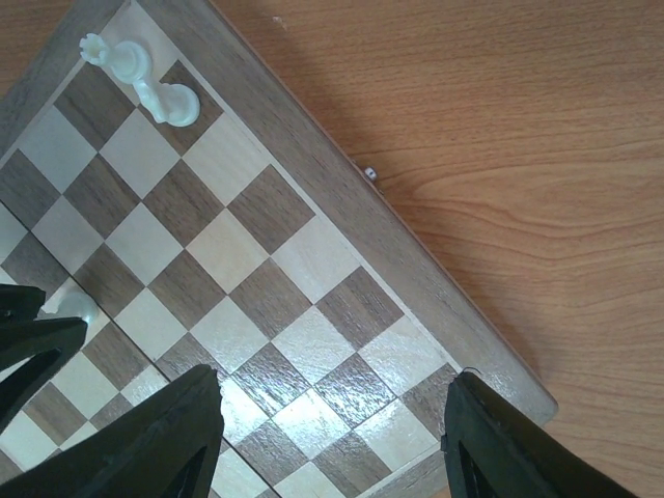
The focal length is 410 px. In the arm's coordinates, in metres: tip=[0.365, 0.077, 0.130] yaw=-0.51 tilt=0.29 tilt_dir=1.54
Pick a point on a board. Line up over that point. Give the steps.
Board: pixel (231, 246)
Spot straight below the gripper: (366, 283)
Error right in the image ≈ -0.065 m
Error up in the image ≈ 0.015 m
Image right, in the arm's axes = (cos(yaw), sin(yaw)) = (cos(-0.51), sin(-0.51)) = (0.873, -0.488)
Image up, in the arm's axes = (-sin(yaw), cos(yaw)) = (0.488, 0.873)
Move = error right × image right + error up × image up = -0.065 × (0.873, -0.488) + 0.015 × (0.488, 0.873) = (-0.049, 0.045) m
Target = tip + move = (0.365, 0.077) + (-0.049, 0.045) = (0.316, 0.122) m
Length of the move = √((-0.049)² + 0.045²) = 0.067 m
Lined up before moving (within 0.02 m)? 0.067 ≥ 0.02, so no
